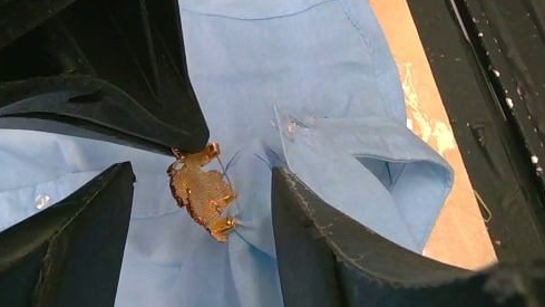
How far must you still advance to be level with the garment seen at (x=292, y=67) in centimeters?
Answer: around 16.6cm
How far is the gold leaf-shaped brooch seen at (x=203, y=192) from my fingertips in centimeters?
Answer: around 1.4cm
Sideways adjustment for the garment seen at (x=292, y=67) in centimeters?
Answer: right 6.2cm
